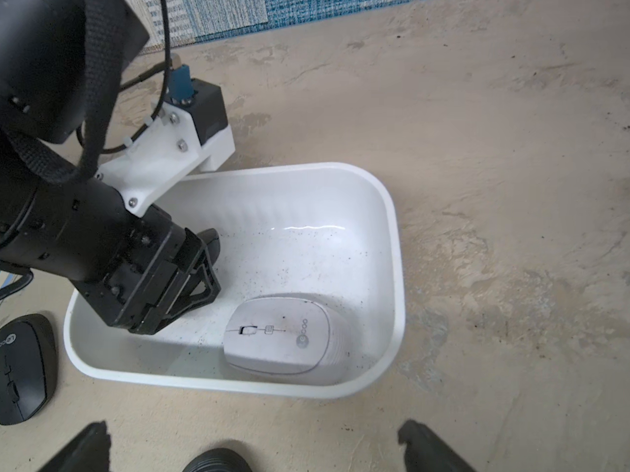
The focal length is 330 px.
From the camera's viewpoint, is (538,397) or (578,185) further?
(578,185)

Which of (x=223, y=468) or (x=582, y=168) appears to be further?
(x=582, y=168)

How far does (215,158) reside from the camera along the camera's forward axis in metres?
0.231

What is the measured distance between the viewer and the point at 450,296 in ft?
0.918

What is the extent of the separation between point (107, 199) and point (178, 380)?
0.111 m

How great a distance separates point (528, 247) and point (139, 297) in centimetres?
29.3

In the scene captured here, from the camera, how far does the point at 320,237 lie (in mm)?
320

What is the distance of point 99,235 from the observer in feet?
0.551

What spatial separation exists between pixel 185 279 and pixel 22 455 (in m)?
0.223

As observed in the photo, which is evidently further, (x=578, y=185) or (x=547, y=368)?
(x=578, y=185)

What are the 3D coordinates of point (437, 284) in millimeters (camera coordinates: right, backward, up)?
(94, -285, -38)

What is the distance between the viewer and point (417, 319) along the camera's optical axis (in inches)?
10.73

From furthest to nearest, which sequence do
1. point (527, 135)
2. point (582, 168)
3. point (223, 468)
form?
point (527, 135) > point (582, 168) > point (223, 468)

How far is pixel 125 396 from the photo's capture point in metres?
0.256

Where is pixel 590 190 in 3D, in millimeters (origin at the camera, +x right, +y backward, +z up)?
(218, -317, 33)

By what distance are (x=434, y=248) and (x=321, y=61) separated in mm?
295

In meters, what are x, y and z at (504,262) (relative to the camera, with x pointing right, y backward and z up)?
(0.144, -0.291, -0.021)

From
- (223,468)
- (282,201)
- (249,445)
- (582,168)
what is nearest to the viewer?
(223,468)

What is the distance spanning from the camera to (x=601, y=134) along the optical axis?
346mm

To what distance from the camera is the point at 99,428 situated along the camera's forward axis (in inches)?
3.13

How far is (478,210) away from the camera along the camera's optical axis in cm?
31.8

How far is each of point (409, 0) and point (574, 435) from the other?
528 mm

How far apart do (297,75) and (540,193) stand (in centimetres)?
30.3
